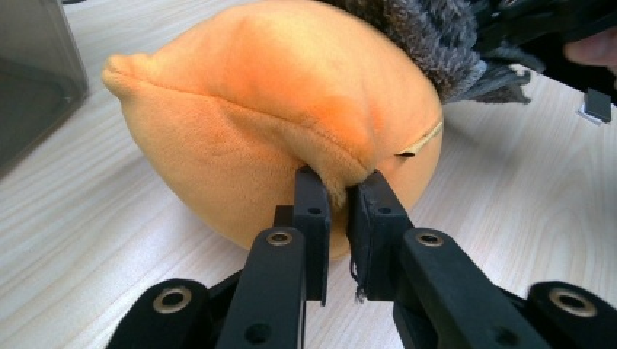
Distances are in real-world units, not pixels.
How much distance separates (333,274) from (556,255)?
5.44 inches

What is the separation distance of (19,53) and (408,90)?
20.4cm

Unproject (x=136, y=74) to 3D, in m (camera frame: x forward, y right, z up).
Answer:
(0.112, -0.062, 0.036)

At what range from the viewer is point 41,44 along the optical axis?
178 mm

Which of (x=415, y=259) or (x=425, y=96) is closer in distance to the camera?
(x=415, y=259)

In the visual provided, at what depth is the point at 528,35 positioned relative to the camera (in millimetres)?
139

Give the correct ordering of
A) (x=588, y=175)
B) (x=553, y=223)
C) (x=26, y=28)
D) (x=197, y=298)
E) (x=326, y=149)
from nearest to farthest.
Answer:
1. (x=197, y=298)
2. (x=326, y=149)
3. (x=26, y=28)
4. (x=553, y=223)
5. (x=588, y=175)

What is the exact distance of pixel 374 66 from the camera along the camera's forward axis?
0.416 ft

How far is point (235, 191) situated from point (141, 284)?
81mm

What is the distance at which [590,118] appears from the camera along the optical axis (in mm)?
277

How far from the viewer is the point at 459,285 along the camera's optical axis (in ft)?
0.185

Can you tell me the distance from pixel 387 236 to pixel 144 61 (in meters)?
0.104

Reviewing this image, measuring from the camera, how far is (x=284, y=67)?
0.367ft

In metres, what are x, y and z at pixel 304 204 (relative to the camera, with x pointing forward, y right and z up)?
(0.083, -0.001, -0.008)

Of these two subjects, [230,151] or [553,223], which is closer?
[230,151]

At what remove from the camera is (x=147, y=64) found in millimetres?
114

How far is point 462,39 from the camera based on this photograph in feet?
0.464

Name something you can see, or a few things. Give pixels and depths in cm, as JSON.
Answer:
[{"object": "small tan tag", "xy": [419, 143], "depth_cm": 12.4}]
